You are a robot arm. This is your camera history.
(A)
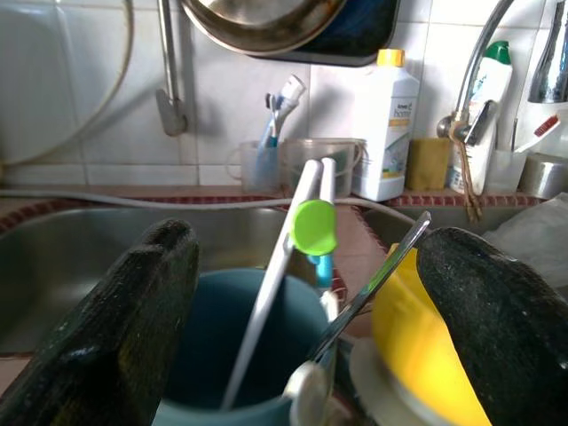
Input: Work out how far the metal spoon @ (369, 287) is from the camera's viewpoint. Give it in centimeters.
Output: 14.3 centimeters.
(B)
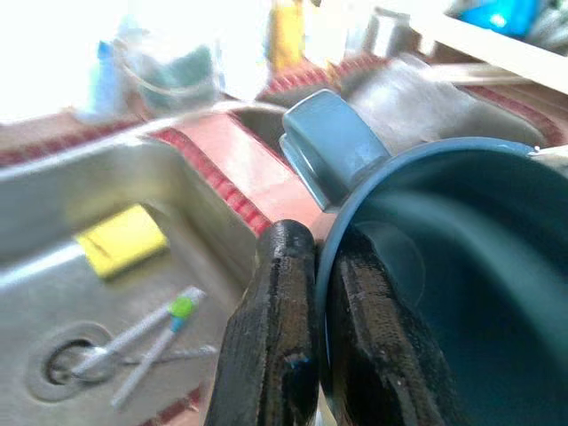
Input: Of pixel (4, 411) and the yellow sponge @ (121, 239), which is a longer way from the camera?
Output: The yellow sponge @ (121, 239).
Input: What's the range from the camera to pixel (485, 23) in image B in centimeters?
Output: 61.9 centimeters.
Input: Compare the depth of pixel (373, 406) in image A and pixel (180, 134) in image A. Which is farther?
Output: Pixel (180, 134) in image A.
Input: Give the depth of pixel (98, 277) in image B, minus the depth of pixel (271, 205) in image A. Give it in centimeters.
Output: -9.7 centimeters.
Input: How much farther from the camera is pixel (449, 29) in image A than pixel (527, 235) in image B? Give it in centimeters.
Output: 48.9 centimeters.
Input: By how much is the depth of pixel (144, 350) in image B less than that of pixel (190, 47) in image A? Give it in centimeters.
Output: 15.1 centimeters.
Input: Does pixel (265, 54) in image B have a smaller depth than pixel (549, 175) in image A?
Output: Yes.
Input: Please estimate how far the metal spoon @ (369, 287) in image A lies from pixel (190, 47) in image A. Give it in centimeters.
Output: 52.5 centimeters.
